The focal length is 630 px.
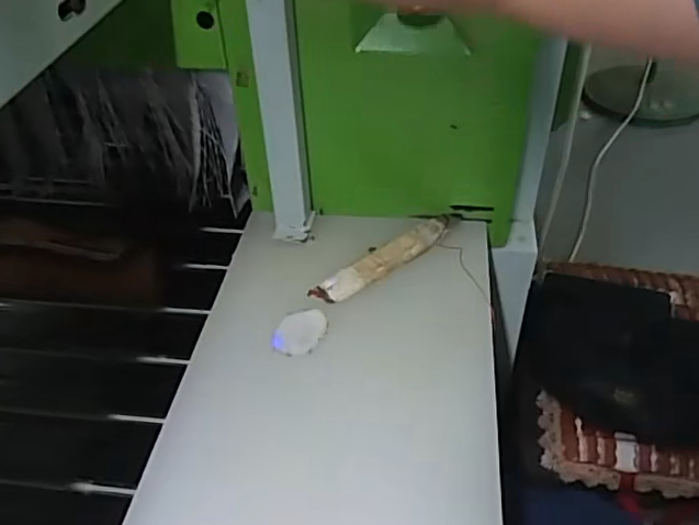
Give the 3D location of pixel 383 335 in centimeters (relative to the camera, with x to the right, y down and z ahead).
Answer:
(2.8, 5.9, 51.7)

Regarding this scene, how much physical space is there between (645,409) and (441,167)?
0.333 metres

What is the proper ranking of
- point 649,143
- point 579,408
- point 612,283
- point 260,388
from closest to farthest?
point 260,388
point 579,408
point 612,283
point 649,143

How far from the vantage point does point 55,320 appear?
25.29 inches

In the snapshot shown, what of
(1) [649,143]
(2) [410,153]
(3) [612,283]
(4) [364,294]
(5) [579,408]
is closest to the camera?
(4) [364,294]

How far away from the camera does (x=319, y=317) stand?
20.84 inches

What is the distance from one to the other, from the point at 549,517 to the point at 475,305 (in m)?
0.221

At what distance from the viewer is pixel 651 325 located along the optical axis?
0.682 m

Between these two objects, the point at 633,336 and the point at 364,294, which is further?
the point at 633,336

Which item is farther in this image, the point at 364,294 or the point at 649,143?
the point at 649,143

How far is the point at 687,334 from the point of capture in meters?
0.670

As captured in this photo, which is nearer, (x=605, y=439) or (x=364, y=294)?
(x=364, y=294)

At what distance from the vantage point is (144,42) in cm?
53.1

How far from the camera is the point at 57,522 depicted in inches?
26.54

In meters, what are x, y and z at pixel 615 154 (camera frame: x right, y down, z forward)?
(0.599, -0.244, 1.432)

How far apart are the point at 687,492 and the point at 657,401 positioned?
101 millimetres

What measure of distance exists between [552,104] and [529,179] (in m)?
0.087

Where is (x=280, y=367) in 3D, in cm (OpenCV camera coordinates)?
(-5.4, 8.2, 49.5)

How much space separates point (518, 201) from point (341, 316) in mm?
253

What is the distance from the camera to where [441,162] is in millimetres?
628

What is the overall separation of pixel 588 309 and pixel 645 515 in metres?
0.234

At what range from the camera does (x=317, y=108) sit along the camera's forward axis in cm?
56.9

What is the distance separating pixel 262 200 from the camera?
0.639 meters
